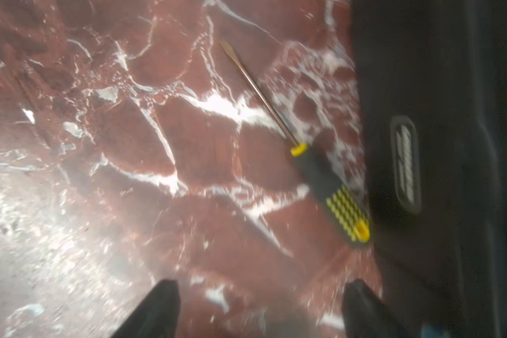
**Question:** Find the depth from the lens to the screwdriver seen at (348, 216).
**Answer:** ~206 mm

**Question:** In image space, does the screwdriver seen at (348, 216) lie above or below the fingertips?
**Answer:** above

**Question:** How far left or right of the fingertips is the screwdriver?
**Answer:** 68 mm to the right

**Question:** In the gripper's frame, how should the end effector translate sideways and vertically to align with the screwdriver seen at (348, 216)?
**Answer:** 68 mm to the right; 53 mm down

